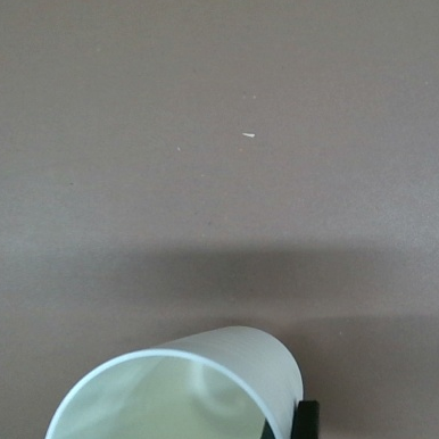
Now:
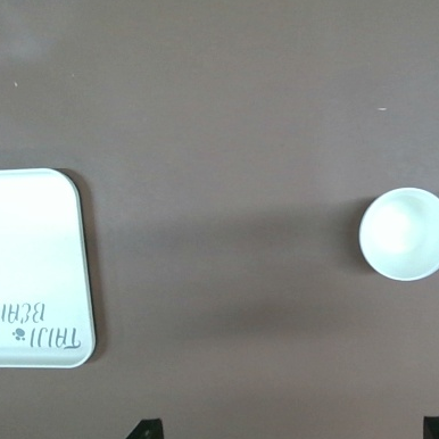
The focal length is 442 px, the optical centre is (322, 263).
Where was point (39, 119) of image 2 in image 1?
out of view
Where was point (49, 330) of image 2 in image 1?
out of view
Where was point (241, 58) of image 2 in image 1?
[10, 29]
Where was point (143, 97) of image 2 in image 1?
out of view
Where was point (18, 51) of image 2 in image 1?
out of view
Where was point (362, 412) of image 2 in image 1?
out of view
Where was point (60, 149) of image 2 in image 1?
out of view
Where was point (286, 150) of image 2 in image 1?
[73, 195]
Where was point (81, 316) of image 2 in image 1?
out of view
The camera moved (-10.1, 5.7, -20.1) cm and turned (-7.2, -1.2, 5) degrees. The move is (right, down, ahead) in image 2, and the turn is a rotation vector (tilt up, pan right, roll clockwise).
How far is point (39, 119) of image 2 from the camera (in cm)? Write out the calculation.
In image 1: out of view, so can't triangulate
Depth: about 46.0 cm
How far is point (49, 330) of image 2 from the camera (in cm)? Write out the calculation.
In image 1: out of view, so can't triangulate
Depth: about 49.5 cm
